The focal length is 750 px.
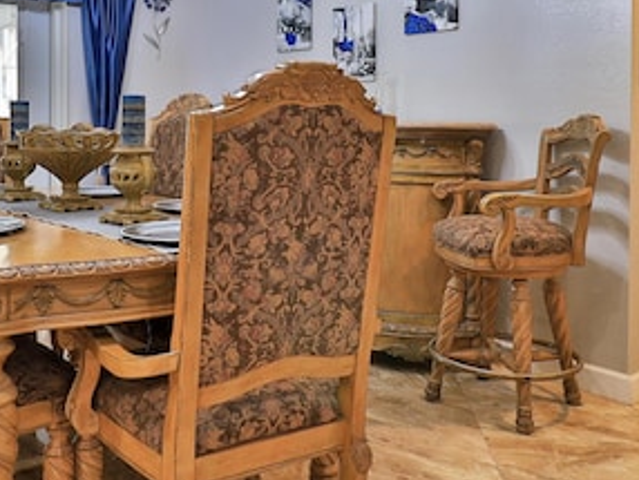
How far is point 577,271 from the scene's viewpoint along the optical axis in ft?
10.4

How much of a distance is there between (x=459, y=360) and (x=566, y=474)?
0.69 metres

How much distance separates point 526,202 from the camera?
269 centimetres

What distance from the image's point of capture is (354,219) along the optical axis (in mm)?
1552

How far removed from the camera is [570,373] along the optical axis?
2898mm

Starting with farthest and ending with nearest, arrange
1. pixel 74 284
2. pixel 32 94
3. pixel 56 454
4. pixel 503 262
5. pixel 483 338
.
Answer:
pixel 32 94 → pixel 483 338 → pixel 503 262 → pixel 56 454 → pixel 74 284

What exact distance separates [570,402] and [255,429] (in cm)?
183

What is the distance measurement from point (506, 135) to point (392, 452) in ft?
4.87

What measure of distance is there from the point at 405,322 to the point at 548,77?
3.85ft

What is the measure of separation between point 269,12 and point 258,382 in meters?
3.32

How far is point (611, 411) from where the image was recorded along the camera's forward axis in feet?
9.83

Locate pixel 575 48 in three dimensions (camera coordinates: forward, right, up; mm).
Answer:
(3051, 1004, 772)

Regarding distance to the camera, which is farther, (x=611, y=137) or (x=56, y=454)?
(x=611, y=137)

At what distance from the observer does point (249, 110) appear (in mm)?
1322

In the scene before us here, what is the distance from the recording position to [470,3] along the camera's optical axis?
3.37 metres

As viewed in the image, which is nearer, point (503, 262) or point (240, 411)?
point (240, 411)

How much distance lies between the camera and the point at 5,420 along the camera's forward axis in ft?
4.72

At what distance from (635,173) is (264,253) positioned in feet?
6.65

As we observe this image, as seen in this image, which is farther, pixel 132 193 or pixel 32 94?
pixel 32 94

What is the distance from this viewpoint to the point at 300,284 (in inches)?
59.3

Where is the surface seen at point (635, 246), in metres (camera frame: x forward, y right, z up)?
(3.04, 1.18, -0.01)

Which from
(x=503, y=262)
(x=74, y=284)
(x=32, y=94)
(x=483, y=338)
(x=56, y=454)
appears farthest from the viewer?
(x=32, y=94)

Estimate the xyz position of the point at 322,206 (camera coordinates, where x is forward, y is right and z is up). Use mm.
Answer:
(1485, 3, 69)
